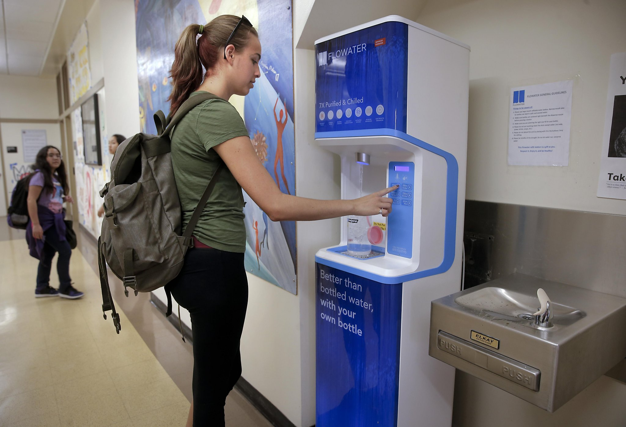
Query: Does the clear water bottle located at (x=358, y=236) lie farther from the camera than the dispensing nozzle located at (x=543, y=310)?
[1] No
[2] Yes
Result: [2]
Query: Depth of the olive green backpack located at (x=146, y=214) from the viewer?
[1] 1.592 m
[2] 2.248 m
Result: [1]
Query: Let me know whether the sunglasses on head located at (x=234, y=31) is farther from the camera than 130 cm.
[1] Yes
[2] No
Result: [1]
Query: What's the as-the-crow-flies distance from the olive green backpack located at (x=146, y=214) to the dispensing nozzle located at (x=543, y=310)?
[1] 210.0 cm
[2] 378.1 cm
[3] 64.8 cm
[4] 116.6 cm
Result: [4]
